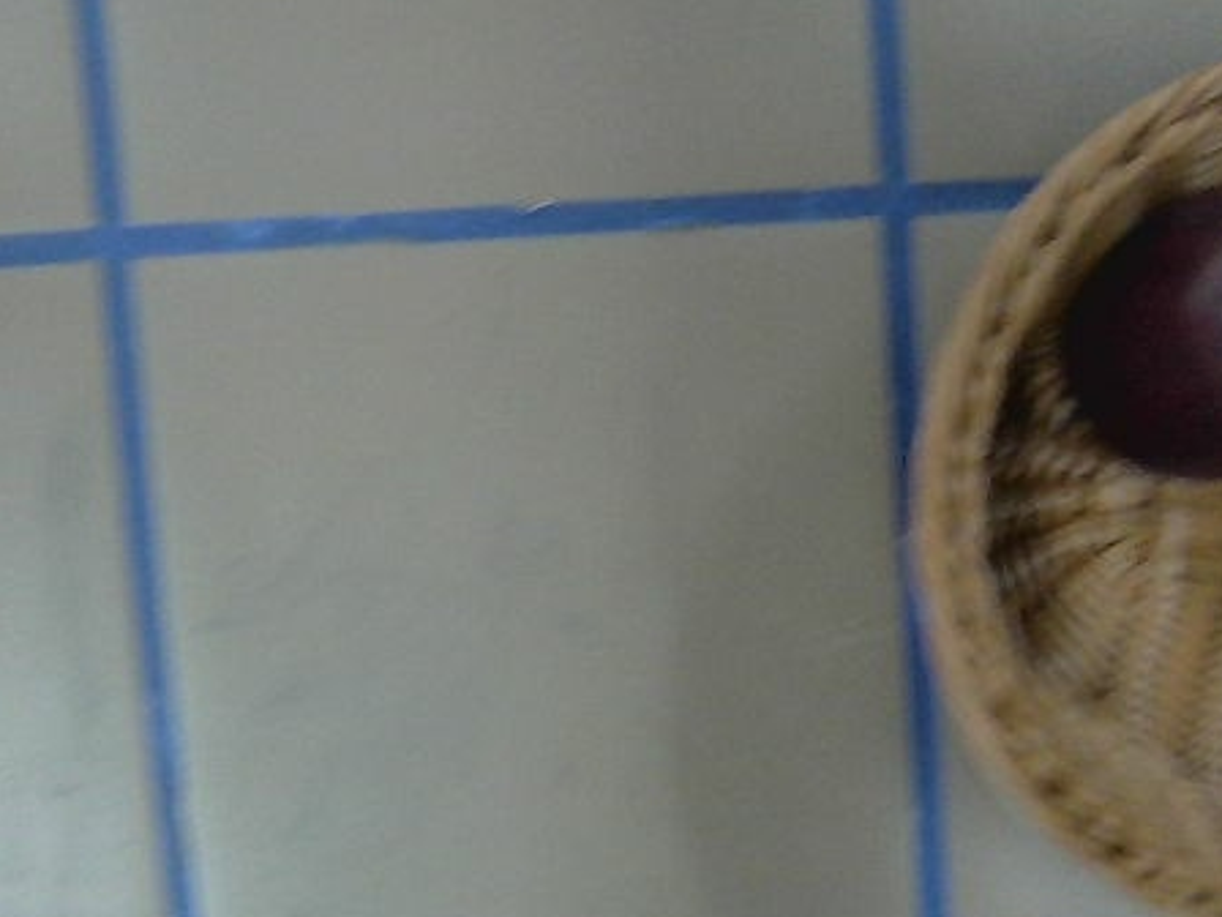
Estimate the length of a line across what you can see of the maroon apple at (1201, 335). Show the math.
True span: about 7.7 cm
Opposite edges: (1201, 192), (1201, 478)
Span in pixels = 478 - 192 = 286 px
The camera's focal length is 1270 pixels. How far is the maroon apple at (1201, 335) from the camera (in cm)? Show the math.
Depth = focal length * true span / span in pixels = 1270 * 7.7 / 286 = 34.2 cm
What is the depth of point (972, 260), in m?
0.381
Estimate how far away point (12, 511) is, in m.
0.388
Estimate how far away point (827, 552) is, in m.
0.390
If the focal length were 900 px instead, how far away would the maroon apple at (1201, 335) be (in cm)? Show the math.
Depth = focal length * true span / span in pixels = 900 * 7.7 / 286 = 24.2 cm
